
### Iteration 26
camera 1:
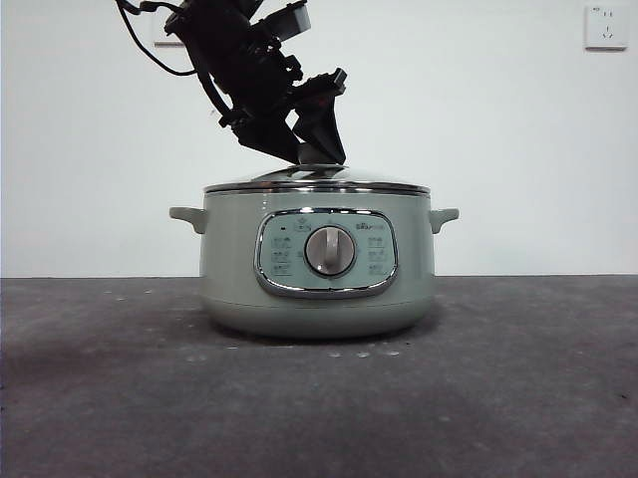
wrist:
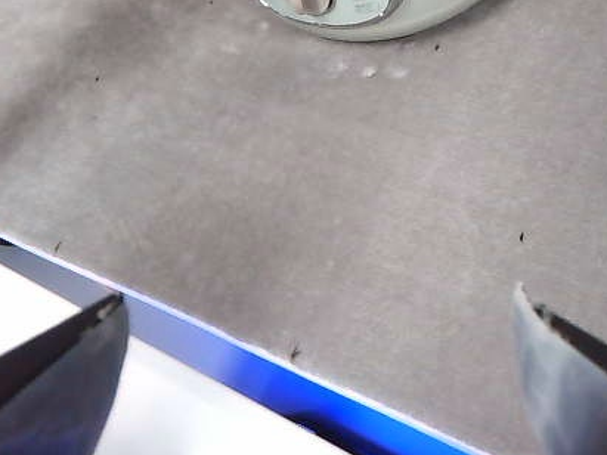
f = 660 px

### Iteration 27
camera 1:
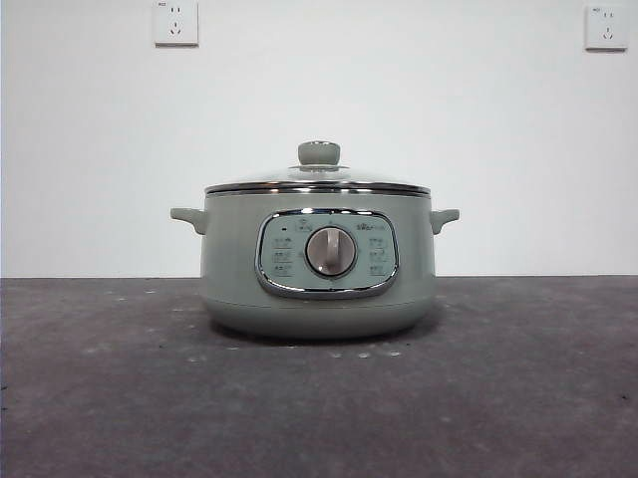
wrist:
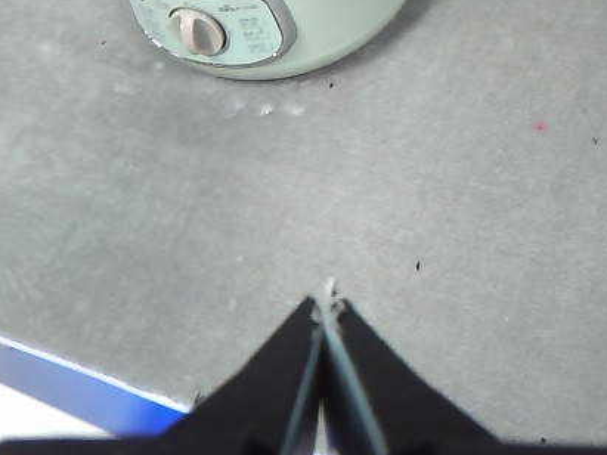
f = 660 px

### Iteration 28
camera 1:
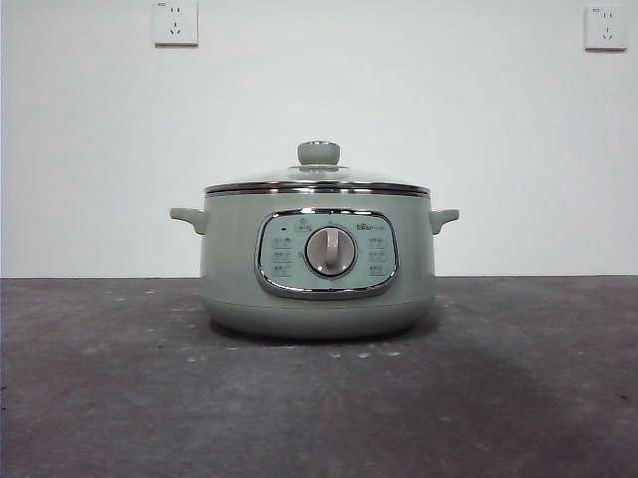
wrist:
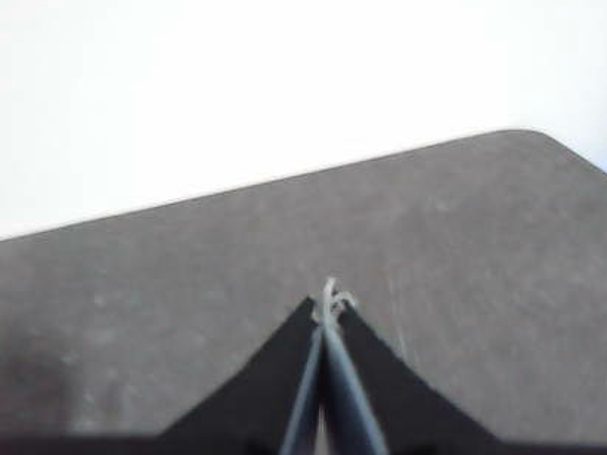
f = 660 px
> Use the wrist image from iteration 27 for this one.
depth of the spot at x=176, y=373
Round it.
Somewhere near 17 inches.
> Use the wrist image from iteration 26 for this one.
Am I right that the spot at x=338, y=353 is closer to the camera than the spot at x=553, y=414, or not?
No
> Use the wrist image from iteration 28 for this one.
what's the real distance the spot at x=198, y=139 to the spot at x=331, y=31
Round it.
8 inches or so.
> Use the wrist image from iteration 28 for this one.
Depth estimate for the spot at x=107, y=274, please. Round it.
Its depth is about 27 inches.
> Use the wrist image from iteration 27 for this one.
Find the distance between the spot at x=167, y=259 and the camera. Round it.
Estimated at 19 inches.
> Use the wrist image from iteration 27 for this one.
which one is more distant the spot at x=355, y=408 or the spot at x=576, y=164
That would be the spot at x=576, y=164.
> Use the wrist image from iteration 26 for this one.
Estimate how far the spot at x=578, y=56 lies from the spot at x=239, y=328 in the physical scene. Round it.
Just about 12 inches.
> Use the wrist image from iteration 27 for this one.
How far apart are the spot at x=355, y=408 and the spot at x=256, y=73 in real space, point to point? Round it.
roughly 17 inches
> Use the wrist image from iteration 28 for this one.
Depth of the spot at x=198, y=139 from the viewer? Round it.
Around 31 inches.
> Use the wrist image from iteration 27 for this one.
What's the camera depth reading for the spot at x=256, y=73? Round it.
I'd say 19 inches.
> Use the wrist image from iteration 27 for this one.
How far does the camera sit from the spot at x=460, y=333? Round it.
It's 16 inches away.
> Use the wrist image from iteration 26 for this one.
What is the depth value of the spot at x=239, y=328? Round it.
18 inches.
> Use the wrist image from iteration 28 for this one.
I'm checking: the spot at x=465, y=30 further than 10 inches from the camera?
Yes
